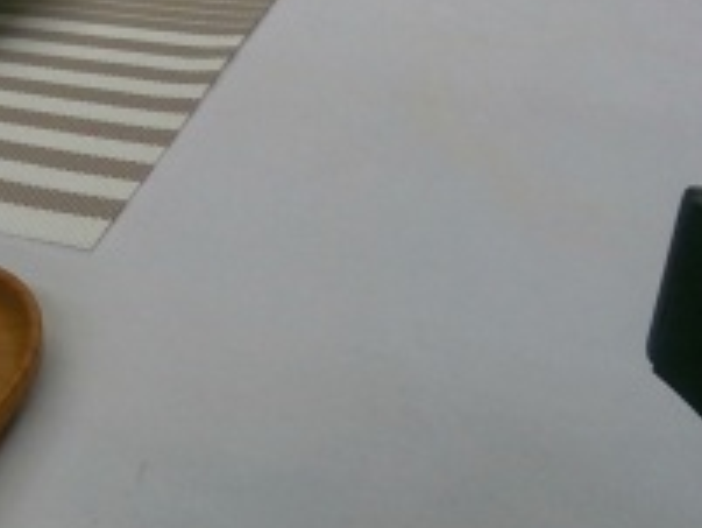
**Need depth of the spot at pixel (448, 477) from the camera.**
0.179 metres

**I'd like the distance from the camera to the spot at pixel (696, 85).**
0.315 metres

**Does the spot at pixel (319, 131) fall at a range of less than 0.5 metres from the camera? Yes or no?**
yes

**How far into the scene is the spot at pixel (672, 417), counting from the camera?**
0.195 metres

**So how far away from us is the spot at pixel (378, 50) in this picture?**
0.333 metres

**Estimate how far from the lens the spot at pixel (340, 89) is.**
0.309 metres

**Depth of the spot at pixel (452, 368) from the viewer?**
0.203 metres

